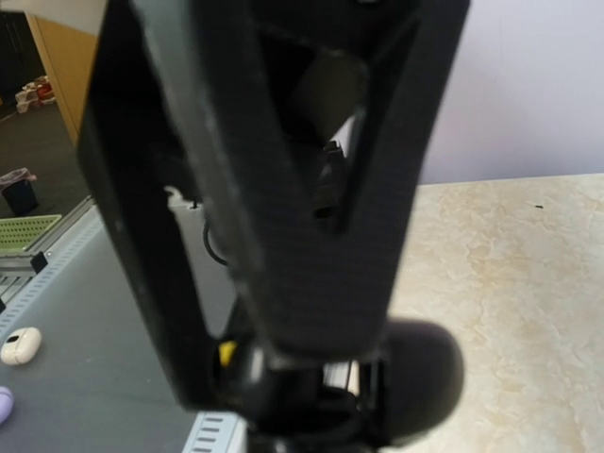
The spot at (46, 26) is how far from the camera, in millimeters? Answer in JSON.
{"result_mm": 1286}
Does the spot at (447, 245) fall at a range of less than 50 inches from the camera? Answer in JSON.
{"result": true}
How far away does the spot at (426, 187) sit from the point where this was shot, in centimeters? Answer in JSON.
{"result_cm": 70.7}
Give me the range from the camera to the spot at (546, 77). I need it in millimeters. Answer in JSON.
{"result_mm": 632}
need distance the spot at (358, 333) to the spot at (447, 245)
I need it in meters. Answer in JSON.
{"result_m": 0.535}
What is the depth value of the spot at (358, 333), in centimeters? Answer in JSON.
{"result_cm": 6.0}
